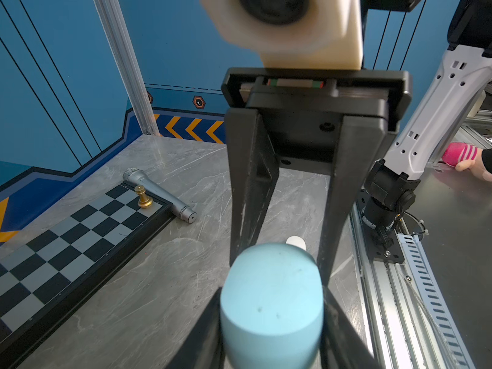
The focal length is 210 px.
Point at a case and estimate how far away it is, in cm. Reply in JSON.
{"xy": [272, 303], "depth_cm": 7.6}
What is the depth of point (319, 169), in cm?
14.9
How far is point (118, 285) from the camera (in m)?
0.365
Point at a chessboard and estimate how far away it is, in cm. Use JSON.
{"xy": [48, 239], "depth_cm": 38.3}
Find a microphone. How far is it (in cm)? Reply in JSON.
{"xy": [159, 191], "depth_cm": 48.7}
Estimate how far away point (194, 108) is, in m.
0.740
